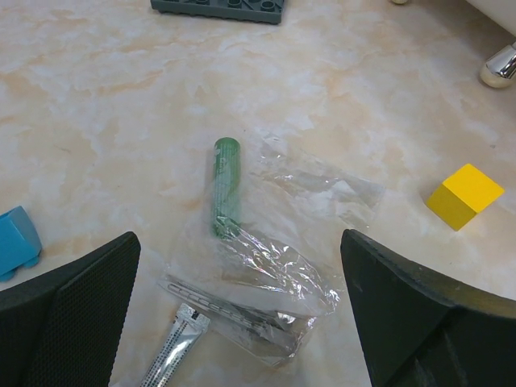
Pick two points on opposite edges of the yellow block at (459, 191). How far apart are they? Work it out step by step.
Actual span ≈ 2.4 cm
Edges: (447, 179), (479, 211)
Apparent span = √((479 − 447)² + (211 − 179)²) = 45 px
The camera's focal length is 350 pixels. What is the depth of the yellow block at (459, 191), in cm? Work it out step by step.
Distance = focal length × actual span / apparent span = 350 × 2.4 / 45 = 18.7 cm
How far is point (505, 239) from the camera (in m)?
0.208
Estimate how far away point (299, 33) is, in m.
0.316
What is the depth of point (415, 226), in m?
0.215
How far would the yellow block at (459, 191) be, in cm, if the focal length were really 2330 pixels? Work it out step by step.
Distance = focal length × actual span / apparent span = 2330 × 2.4 / 45 = 124.3 cm
